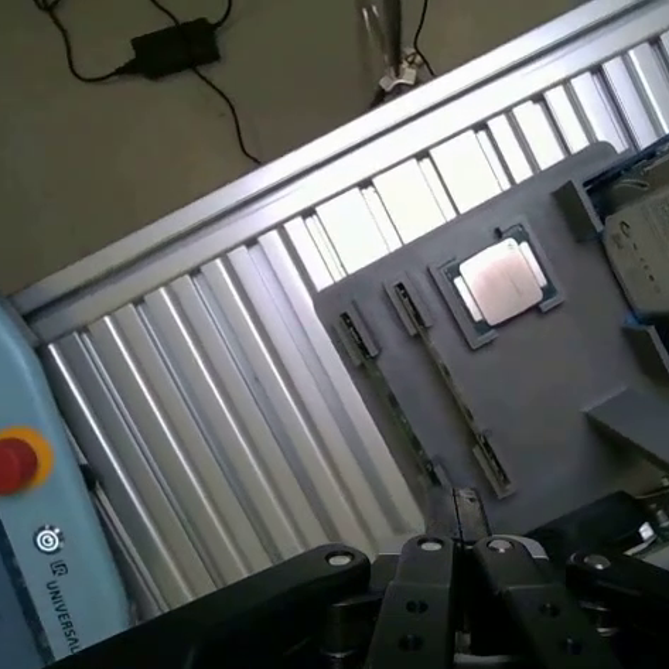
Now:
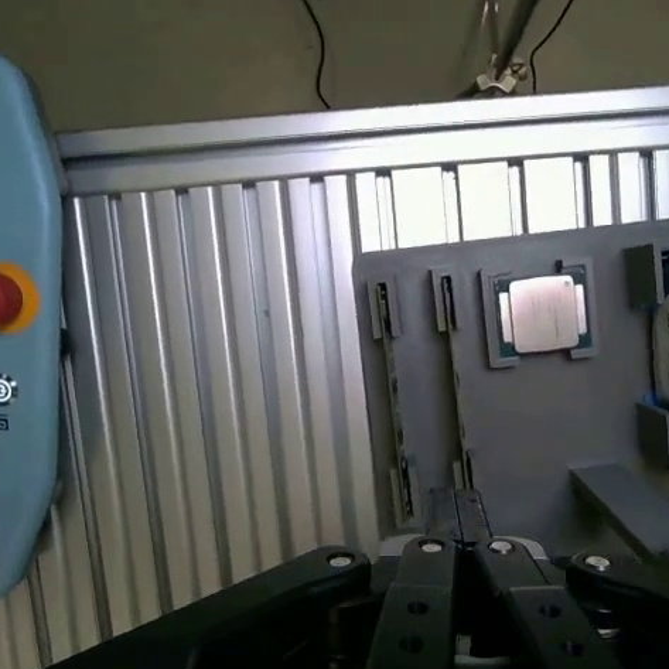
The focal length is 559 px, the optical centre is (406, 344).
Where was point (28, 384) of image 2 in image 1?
[70, 524]
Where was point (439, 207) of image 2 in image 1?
[370, 223]
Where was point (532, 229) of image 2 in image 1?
[462, 209]
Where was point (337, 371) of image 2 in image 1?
[338, 406]
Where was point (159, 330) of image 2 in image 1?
[167, 432]
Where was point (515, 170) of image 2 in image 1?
[426, 162]
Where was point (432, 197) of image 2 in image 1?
[360, 216]
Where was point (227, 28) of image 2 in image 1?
[141, 129]
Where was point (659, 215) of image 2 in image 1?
[573, 149]
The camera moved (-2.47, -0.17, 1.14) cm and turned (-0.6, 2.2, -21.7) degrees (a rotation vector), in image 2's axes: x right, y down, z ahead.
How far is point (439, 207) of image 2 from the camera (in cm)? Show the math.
Same point in image 1: (370, 223)
Lens distortion: small
Corrected for the turn = (370, 223) rotated by (0.6, -2.2, 21.7) degrees = (397, 208)
Parallax in x = 397 − 439 = -42 px
Pixels from centre = 397 − 406 = -9 px
Depth = (focal length × move right − pixels from centre × move ahead) / parallax = (559 × (-2.47) − (-9) × 1.14) / (-42) = (-1380.73 − (-10.26)) / (-42) = -1370.47 / (-42) = 32.6 cm
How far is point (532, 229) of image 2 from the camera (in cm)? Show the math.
Same point in image 1: (462, 209)
Lens distortion: small
Corrected for the turn = (462, 209) rotated by (0.6, -2.2, 21.7) degrees = (488, 230)
Parallax in x = 488 − 532 = -44 px
Pixels from centre = 488 − 406 = 82 px
Depth = (focal length × move right − pixels from centre × move ahead) / parallax = (559 × (-2.47) − 82 × 1.14) / (-44) = (-1380.73 − 93.48) / (-44) = -1474.21 / (-44) = 33.5 cm
